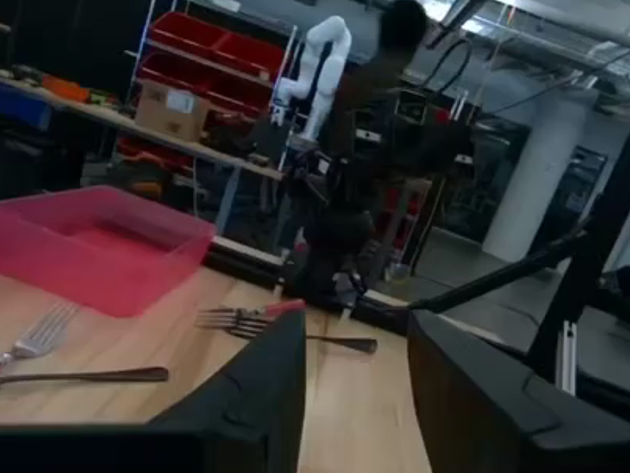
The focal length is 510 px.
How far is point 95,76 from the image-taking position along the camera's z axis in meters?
3.954

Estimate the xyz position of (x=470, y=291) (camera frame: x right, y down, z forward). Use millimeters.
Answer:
(230, 81, 747)

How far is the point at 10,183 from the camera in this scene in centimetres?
266.0

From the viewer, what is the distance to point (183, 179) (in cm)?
316.4

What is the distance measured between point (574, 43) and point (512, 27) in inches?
23.13

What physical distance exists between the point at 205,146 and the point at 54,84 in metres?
0.961

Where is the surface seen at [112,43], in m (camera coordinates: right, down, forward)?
(-1.539, -1.467, 3.904)

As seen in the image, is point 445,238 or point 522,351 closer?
point 522,351

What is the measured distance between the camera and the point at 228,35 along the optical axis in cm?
364.1

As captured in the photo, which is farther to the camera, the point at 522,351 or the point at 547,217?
the point at 547,217

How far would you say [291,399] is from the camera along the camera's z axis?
0.254 ft

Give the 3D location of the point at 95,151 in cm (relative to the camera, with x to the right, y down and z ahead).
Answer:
(-149.0, -57.4, 347.4)

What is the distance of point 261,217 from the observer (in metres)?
3.389

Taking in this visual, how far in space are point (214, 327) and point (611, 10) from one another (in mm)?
4792

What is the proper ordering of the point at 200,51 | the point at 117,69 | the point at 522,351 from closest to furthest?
the point at 522,351 → the point at 200,51 → the point at 117,69

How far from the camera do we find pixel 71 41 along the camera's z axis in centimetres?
388.0

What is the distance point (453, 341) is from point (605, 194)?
741mm

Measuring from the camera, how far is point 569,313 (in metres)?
0.739

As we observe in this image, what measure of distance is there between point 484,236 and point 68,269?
5.033 m

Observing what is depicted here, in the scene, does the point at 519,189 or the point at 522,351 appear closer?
the point at 522,351

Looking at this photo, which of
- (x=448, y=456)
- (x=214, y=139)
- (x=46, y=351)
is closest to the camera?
(x=448, y=456)

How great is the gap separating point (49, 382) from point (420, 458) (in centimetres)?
32.7

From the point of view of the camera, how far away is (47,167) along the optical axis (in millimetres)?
2699
